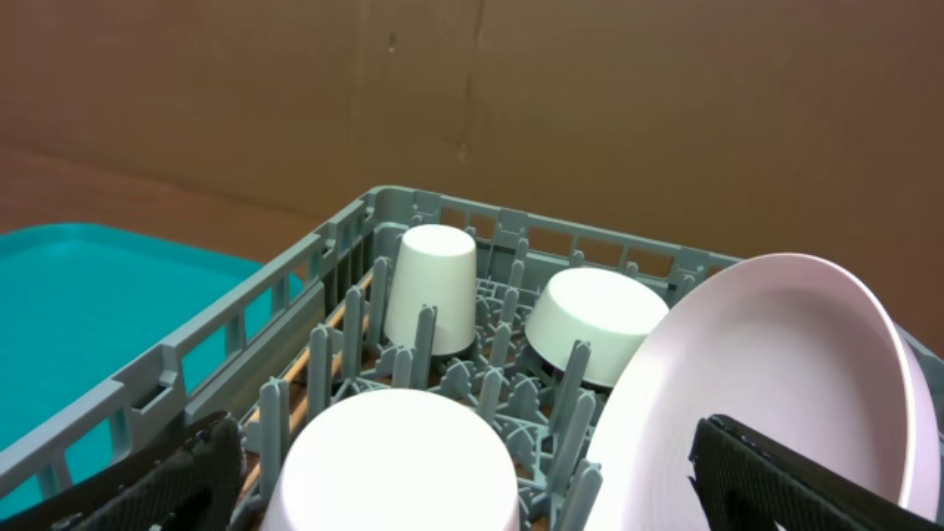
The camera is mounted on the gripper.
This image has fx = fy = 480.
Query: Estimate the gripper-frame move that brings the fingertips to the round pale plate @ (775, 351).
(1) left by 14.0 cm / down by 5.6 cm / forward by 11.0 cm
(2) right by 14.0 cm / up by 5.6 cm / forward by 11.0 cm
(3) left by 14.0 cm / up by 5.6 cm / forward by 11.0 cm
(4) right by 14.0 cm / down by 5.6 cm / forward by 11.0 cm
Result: 4
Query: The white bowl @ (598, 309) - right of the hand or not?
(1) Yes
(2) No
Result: 1
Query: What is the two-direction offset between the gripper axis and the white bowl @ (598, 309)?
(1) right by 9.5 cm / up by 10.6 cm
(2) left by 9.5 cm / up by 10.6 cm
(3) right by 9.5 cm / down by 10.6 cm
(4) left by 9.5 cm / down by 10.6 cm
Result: 3
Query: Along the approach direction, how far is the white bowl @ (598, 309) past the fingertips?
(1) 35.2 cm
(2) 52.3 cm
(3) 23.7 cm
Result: 3
